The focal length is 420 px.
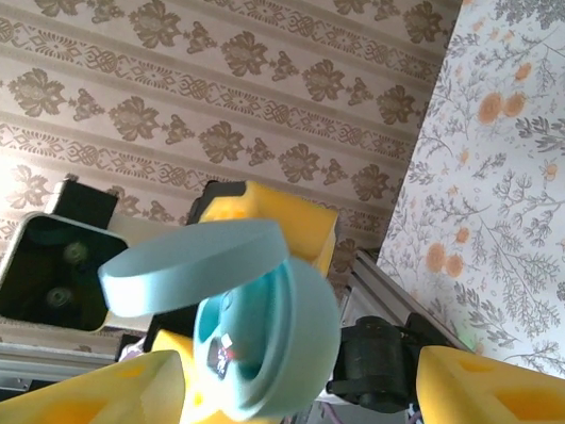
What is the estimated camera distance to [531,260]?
40.5 centimetres

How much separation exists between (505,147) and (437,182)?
0.403ft

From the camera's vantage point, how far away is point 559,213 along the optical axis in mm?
386

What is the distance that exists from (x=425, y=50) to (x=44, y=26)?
1.931ft

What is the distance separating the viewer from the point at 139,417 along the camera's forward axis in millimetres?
71

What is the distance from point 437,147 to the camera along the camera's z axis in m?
0.60

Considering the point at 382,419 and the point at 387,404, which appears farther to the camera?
the point at 382,419

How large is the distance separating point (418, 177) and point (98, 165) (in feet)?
1.61

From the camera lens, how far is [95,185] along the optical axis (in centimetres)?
65.1

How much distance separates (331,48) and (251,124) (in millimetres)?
178

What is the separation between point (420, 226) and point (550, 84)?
0.25 m

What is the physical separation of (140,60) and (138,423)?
2.076 ft

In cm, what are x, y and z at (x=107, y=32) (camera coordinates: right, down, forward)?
(-25.1, -25.8, 59.9)

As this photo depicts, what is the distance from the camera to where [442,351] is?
84 mm

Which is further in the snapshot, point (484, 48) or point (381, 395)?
point (484, 48)

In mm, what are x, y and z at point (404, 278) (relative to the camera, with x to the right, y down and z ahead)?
(181, 98, 611)

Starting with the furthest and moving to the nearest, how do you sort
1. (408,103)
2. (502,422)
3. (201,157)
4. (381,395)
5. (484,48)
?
(408,103)
(201,157)
(484,48)
(381,395)
(502,422)

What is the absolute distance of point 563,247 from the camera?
14.76 inches

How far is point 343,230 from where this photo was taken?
75.6 centimetres

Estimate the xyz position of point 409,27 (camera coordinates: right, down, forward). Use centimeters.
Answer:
(21.2, -31.0, 68.4)

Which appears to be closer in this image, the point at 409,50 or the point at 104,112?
the point at 104,112

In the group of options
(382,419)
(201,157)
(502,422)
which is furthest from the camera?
(201,157)

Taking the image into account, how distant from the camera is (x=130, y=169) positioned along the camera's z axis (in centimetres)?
65.5
